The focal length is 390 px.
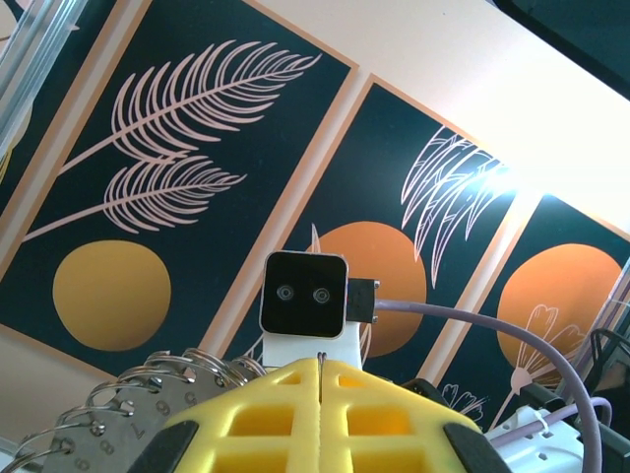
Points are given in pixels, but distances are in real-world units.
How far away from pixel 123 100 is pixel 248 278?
1.084 feet

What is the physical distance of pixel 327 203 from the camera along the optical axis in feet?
2.06

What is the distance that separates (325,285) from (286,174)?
17.33 inches

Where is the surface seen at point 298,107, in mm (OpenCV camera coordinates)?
(-22, -205, 610)

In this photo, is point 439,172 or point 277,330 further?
point 439,172

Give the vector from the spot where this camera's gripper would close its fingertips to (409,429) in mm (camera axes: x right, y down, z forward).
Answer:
(15, -2, -28)

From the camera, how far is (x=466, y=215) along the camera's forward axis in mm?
653

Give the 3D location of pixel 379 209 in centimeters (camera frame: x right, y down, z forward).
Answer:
(10.8, -4.8, 63.7)

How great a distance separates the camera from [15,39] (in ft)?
1.73

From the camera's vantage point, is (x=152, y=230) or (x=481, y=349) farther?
(x=481, y=349)

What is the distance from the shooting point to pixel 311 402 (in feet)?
0.23

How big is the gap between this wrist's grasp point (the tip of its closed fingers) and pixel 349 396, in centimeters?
2.2

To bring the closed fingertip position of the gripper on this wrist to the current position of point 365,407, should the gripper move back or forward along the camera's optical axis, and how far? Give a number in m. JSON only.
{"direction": "back", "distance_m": 0.022}

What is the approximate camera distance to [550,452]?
29.2 centimetres

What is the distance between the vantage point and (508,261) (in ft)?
2.19

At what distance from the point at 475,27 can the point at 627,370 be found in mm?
626

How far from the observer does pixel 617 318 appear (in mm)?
671

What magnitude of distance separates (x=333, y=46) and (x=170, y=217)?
36.8 cm

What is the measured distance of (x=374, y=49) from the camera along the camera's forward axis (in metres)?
0.61

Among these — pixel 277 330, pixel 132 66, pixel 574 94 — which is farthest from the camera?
pixel 574 94

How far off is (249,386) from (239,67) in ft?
1.98

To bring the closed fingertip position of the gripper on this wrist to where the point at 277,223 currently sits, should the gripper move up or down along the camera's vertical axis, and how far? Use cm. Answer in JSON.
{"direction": "up", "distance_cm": 5.9}

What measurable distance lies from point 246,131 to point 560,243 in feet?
1.86

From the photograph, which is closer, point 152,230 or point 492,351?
point 152,230

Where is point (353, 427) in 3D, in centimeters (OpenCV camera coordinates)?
(0.7, 3.4, 7.1)

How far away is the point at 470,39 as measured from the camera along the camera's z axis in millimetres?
629

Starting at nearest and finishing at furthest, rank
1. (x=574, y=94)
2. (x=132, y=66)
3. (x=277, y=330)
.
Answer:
(x=277, y=330), (x=132, y=66), (x=574, y=94)
